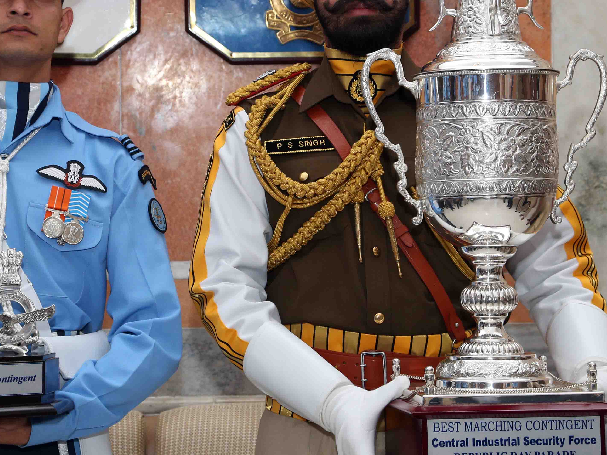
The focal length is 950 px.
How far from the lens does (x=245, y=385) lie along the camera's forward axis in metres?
3.00

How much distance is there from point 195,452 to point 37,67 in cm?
132

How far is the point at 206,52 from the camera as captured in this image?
297cm

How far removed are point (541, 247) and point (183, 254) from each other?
4.94 feet

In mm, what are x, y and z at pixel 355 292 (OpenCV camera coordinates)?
(88, 111, 1632)

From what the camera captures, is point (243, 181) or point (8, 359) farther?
point (243, 181)

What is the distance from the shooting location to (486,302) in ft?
4.63

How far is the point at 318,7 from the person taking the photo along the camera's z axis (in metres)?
1.72

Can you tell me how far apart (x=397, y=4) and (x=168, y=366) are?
768 millimetres

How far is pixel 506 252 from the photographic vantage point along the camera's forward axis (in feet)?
4.72

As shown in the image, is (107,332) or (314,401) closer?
(314,401)

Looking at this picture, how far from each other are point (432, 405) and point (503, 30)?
1.91ft

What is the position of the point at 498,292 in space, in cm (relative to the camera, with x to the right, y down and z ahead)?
(28, 9, 141)

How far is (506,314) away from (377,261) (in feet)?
0.90

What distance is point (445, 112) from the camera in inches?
55.9

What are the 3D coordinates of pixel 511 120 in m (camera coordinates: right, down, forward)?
(0.30, -0.15, 1.40)

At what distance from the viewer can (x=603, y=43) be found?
3.04 m

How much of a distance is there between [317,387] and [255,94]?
610 mm

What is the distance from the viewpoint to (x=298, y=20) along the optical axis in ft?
9.76

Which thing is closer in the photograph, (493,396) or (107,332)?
(493,396)

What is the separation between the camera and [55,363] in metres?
1.48
